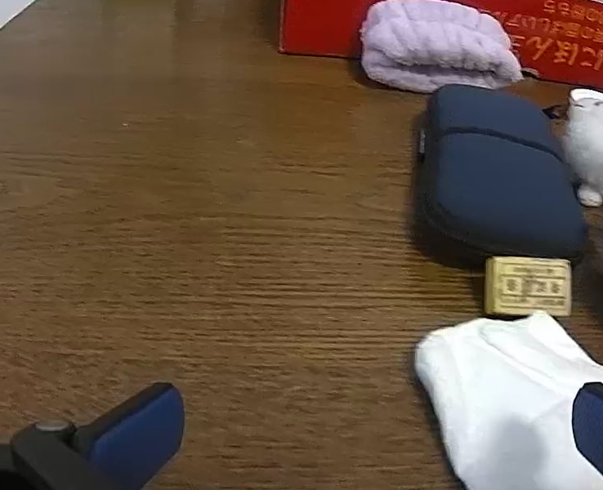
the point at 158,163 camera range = 29.1 cm
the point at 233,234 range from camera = 25.3 cm
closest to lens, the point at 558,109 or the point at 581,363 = the point at 581,363
